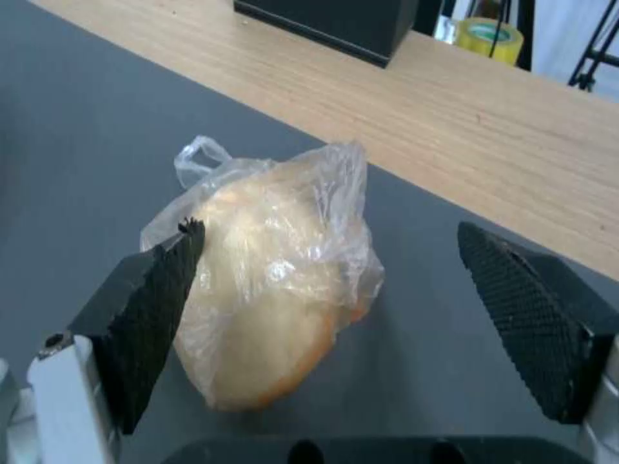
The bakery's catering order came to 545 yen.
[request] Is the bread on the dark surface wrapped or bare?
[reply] It is wrapped in a clear plastic bag.
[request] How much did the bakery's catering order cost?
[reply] The catering order cost 545 yen.
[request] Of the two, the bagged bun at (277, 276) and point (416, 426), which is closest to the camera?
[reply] the bagged bun at (277, 276)
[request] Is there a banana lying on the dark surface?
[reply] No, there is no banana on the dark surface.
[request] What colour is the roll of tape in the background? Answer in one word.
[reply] Yellow
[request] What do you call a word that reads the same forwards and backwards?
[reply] A word that reads the same in both directions is called a palindrome.
